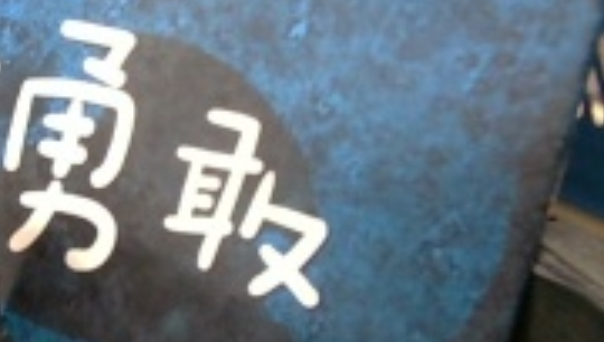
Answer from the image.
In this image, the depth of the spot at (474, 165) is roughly 8.8 centimetres.
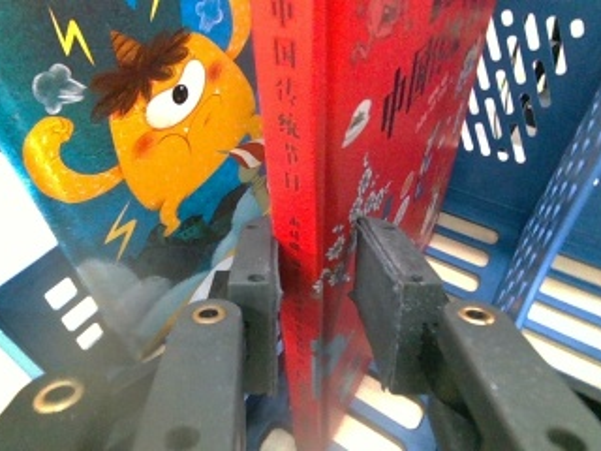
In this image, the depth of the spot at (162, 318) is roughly 22.0 centimetres.
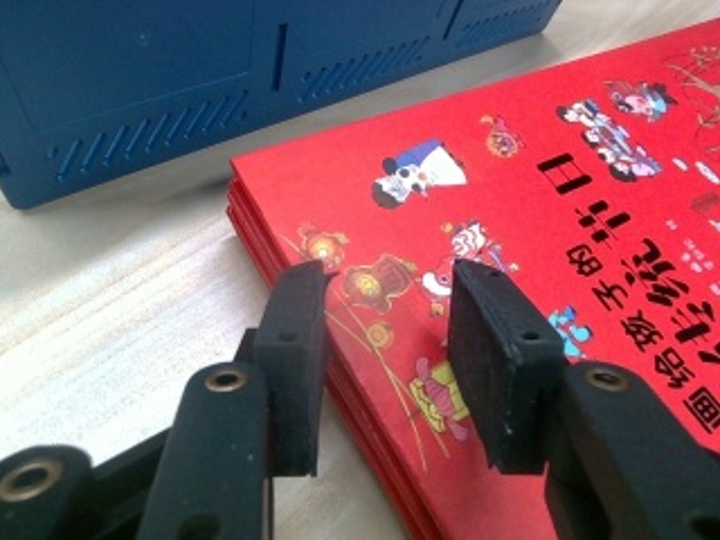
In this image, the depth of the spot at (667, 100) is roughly 18.9 centimetres.
